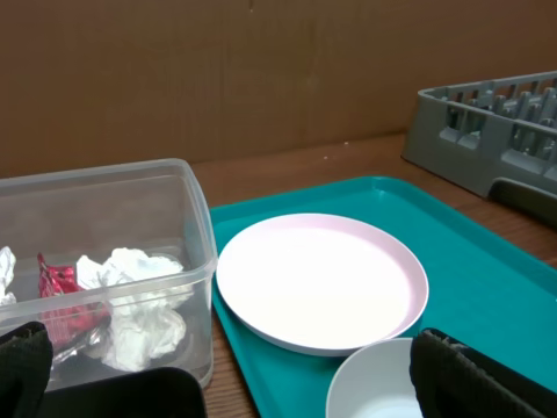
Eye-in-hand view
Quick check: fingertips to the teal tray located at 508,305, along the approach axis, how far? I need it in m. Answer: 0.184 m
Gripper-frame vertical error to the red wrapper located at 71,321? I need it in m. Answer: Down by 0.084 m
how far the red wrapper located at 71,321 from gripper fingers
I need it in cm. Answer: 16.0 cm
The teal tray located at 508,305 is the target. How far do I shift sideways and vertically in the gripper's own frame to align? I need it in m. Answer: Right by 0.240 m, then down by 0.145 m
